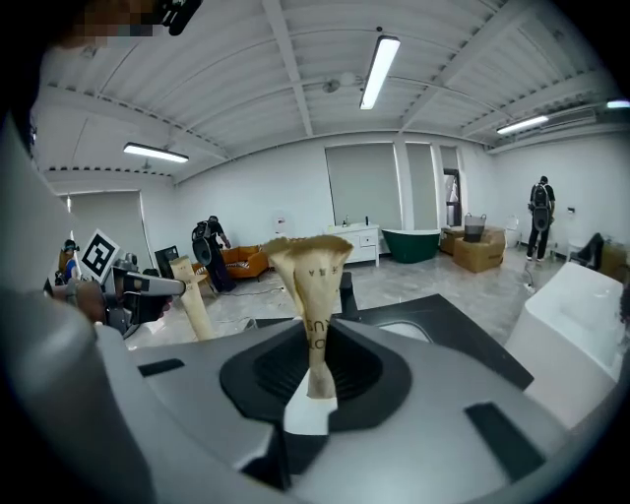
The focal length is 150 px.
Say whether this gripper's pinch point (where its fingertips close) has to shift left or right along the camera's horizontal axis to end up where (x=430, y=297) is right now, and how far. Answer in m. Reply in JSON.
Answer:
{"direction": "right", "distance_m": 0.449}

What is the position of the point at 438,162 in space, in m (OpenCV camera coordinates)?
(2.695, -1.949, 2.573)

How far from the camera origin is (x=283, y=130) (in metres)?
2.39

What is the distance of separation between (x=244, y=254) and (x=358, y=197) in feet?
9.04

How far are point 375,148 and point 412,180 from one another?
1.07m

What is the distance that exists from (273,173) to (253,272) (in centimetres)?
205.4

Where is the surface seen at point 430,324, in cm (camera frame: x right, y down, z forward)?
(35.4, 24.5, 38.1)

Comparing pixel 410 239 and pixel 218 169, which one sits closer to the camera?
pixel 410 239

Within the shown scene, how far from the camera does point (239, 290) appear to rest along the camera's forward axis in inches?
96.59

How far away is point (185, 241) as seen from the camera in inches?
127.89

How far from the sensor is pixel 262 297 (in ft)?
7.06

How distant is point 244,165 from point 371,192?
9.253ft

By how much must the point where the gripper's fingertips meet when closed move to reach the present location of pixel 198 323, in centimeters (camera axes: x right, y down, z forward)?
(-21.6, 8.5, 10.2)

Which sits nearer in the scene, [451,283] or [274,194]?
[451,283]

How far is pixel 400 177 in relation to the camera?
277.6 centimetres

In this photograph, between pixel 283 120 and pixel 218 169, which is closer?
pixel 283 120

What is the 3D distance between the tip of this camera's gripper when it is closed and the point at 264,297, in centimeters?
233.9

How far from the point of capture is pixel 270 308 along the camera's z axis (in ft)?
6.13

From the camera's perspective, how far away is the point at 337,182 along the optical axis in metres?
2.88

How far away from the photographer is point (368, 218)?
3020 millimetres

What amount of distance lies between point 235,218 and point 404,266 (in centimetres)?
364.4

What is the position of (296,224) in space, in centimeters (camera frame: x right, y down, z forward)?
(-49.6, -48.8, 306.6)

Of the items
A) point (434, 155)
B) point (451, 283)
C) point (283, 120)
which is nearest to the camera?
point (451, 283)

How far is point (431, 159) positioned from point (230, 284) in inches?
196.54

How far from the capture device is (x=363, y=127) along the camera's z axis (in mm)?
2345

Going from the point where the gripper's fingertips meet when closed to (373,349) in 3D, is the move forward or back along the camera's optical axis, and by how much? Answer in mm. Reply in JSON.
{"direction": "back", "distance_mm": 47}

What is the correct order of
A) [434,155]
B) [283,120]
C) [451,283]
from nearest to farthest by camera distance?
[451,283] < [283,120] < [434,155]
